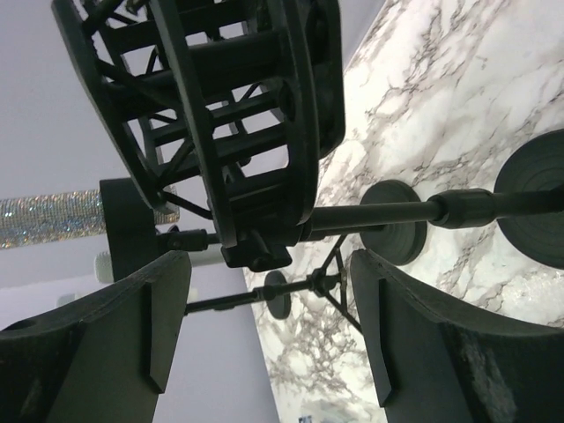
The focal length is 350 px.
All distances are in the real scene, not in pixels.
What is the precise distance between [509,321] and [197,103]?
7.8 cm

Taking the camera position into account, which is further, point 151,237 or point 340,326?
point 340,326

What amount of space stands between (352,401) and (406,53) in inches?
20.29

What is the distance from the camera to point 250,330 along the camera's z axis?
3.154ft

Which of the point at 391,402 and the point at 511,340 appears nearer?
the point at 511,340

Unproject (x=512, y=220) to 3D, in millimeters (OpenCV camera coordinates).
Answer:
(197, 6, 296)

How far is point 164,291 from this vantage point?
11.9 centimetres

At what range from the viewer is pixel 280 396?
81.5 centimetres

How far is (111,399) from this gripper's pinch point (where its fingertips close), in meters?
0.079

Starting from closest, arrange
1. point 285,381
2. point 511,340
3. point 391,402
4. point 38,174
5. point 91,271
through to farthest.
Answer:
point 511,340, point 391,402, point 38,174, point 285,381, point 91,271

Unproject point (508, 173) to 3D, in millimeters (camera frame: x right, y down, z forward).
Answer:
(194, -35, 296)

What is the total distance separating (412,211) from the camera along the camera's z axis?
19.0 centimetres

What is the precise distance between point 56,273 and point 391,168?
32.70 inches

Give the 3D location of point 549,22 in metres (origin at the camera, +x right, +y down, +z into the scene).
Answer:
(0.212, -0.152, 0.274)

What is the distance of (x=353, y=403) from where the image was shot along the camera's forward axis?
54.9 cm

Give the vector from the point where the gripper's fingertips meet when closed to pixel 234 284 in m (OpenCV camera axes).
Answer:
(-0.139, 0.188, 0.867)

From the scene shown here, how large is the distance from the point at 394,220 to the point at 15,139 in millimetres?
782

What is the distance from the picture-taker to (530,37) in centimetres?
28.6

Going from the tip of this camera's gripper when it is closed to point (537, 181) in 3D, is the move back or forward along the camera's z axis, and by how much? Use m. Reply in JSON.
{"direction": "forward", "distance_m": 0.125}

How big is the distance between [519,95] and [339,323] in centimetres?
41.2

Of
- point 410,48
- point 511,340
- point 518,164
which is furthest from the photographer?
point 410,48

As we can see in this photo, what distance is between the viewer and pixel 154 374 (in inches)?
4.31

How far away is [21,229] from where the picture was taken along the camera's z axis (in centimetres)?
26.0

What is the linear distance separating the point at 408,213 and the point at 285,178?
0.389ft

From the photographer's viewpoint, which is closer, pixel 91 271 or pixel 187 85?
pixel 187 85

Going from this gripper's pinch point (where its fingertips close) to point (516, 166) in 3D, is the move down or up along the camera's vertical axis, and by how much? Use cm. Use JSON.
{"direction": "up", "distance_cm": 5.9}

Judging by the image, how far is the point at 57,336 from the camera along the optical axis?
0.065 meters
